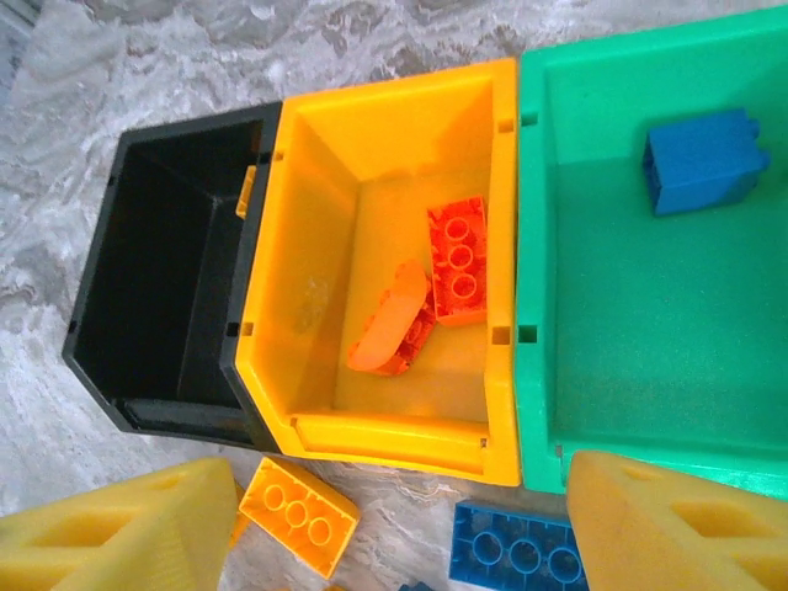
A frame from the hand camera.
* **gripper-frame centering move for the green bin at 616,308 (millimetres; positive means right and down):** (107, 33)
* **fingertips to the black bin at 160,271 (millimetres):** 272
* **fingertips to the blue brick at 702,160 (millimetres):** 199
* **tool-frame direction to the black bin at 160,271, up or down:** down
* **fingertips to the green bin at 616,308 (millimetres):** 179
